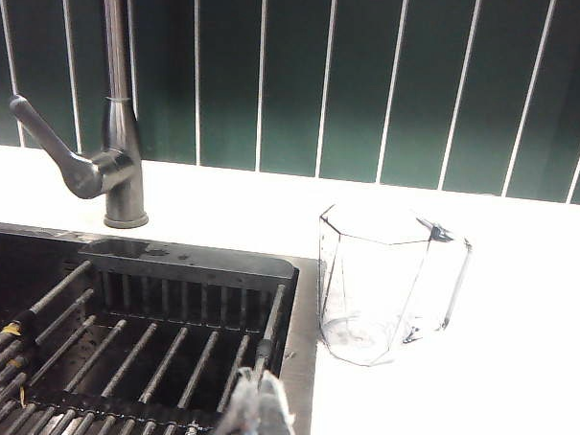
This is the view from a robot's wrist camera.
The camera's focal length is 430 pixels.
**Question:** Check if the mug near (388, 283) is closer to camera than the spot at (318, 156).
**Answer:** Yep

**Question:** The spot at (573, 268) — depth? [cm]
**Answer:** Around 48.9 centimetres

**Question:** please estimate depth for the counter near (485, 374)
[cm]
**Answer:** Around 31.4 centimetres

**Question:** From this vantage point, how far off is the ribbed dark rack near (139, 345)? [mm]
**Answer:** Around 415 millimetres

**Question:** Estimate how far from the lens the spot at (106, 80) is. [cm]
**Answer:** Around 45.6 centimetres

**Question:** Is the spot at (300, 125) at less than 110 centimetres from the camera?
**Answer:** Yep

